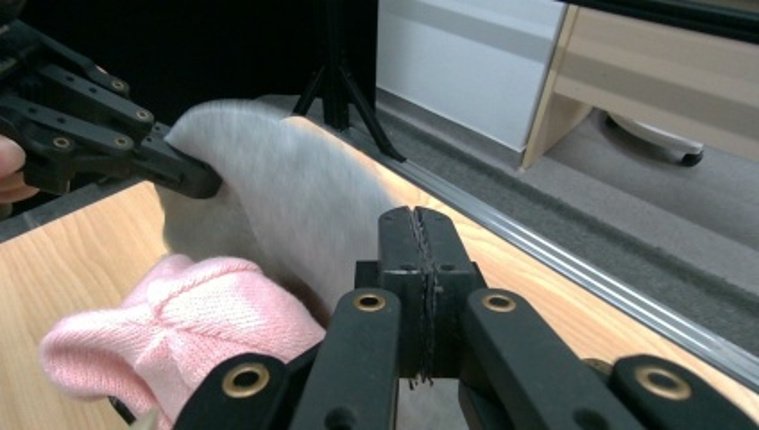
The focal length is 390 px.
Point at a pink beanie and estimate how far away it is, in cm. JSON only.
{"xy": [204, 312], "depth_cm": 13.1}
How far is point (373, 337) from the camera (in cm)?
6.1
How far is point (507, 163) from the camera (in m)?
1.490
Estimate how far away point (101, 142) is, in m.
0.172
